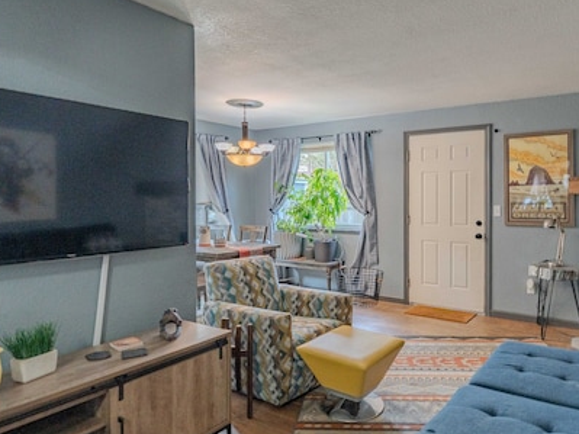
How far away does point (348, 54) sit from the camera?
122 inches

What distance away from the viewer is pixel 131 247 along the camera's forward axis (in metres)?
2.33

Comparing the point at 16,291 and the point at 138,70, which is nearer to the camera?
the point at 16,291

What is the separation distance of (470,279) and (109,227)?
385cm

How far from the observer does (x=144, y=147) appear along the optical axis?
237 centimetres

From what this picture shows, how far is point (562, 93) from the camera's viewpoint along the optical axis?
3.91 m

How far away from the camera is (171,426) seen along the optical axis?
2.09m

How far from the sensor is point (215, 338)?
89.7 inches

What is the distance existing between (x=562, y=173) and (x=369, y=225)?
230cm

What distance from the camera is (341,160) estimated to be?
5598mm

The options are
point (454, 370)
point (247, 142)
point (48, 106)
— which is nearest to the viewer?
point (48, 106)

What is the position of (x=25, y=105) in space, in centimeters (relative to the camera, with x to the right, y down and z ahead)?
(-107, -46, 195)

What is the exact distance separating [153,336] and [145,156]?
945mm

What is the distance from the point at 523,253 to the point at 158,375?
3785 millimetres

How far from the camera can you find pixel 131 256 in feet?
8.10

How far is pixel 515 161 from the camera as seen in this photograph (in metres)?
4.23

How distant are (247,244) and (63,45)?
321 cm

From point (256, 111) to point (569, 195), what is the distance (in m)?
3.58

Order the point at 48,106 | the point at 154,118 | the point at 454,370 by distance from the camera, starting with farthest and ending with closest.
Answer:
the point at 454,370 → the point at 154,118 → the point at 48,106

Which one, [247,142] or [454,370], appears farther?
[247,142]

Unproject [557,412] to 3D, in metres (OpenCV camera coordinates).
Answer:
(1.05, 0.77, 1.53)

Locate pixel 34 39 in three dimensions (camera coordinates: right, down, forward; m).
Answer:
(-1.12, -0.79, 2.10)
